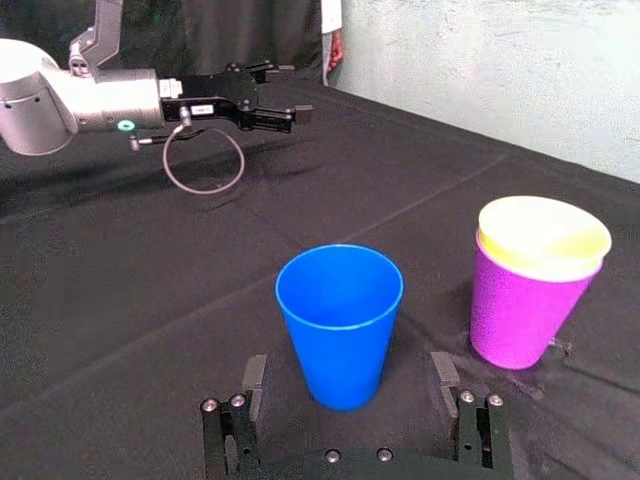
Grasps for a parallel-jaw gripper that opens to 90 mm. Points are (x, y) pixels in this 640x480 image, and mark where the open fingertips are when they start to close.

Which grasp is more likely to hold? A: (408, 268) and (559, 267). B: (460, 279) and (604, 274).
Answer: B

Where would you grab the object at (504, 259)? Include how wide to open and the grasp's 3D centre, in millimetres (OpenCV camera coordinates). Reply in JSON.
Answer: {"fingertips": [[453, 248], [612, 295]], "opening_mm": 85, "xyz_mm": [116, 14, 225]}

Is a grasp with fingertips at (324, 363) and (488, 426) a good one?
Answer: No

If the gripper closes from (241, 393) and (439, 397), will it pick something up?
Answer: No

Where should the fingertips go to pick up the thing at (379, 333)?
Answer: [[261, 324], [418, 319]]

